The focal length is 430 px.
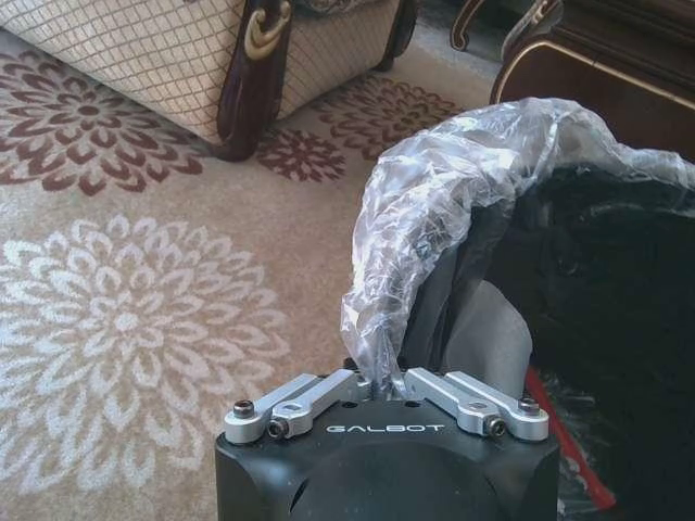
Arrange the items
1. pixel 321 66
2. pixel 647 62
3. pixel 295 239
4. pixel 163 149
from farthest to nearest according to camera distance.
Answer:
pixel 321 66 > pixel 163 149 > pixel 295 239 > pixel 647 62

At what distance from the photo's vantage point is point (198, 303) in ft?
2.154

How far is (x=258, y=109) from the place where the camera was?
858mm

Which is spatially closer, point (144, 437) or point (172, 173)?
point (144, 437)

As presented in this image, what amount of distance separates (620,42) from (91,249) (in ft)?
2.790

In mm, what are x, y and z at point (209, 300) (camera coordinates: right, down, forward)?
(-220, 51, 665)

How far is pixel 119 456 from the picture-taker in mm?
489

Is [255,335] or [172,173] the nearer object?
[255,335]

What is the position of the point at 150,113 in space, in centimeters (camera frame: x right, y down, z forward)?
(-45.4, -35.0, 96.3)

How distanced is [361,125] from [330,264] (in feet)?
1.854

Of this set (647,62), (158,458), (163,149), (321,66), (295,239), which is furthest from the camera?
(321,66)

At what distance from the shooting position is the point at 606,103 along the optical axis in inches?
26.01

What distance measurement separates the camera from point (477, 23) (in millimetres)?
2185

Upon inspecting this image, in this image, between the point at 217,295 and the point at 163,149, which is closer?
the point at 217,295

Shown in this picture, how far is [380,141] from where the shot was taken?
3.790ft

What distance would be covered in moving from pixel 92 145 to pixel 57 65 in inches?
13.10

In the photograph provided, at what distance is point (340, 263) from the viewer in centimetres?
79.6

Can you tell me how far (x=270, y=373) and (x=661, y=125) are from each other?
2.269 feet

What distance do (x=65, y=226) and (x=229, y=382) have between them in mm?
390

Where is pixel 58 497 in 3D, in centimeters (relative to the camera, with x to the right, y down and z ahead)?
(-30.9, 24.3, 44.9)

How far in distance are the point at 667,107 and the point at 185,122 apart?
816mm

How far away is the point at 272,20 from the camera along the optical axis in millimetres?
746

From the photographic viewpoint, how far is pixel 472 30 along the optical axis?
7.118 feet
